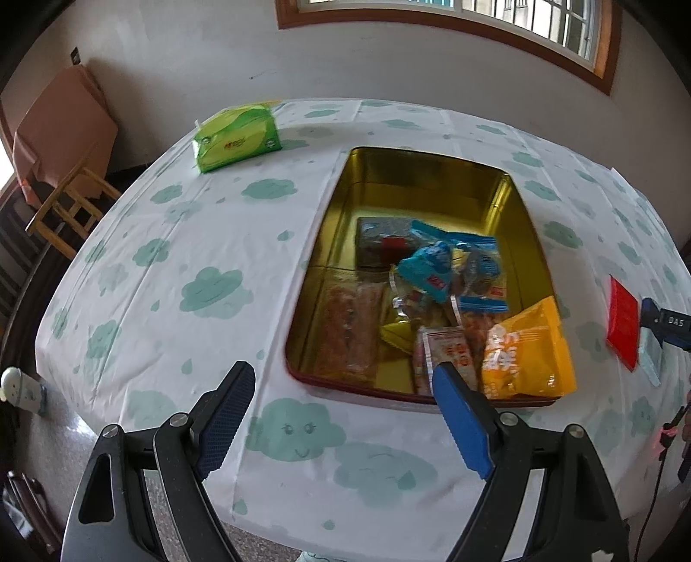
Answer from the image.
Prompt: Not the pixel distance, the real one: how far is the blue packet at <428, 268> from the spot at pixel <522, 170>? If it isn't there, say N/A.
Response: 32 cm.

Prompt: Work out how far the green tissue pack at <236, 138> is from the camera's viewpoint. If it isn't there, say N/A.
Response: 32 cm.

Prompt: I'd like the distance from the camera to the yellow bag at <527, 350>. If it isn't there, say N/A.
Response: 13 cm.

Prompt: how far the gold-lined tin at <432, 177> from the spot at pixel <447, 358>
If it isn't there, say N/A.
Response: 21 cm.

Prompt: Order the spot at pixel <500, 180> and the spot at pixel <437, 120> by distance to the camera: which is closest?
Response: The spot at pixel <500, 180>.

